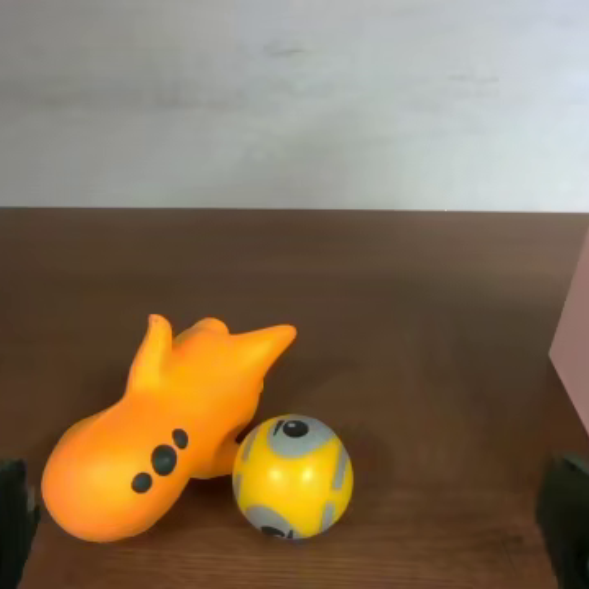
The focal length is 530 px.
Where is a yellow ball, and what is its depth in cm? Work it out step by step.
Position in the image: (292, 475)
Endpoints: (292, 416), (292, 539)
Size in pixels = 539 - 416 = 123 px
True size ≈ 5.5 cm
Distance = focal length * true size / size in pixels = 530 * 5.5 / 123 = 23.7 cm
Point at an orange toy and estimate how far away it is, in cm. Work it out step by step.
Position in the image: (156, 442)
Endpoints: (84, 539), (233, 336)
Size in pixels = sqrt((233 - 84)^2 + (539 - 336)^2) = 252 px
True size ≈ 12.7 cm
Distance = focal length * true size / size in pixels = 530 * 12.7 / 252 = 26.7 cm
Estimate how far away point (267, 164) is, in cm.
59.4
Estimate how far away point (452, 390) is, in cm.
35.5
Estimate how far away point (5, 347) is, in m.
0.396
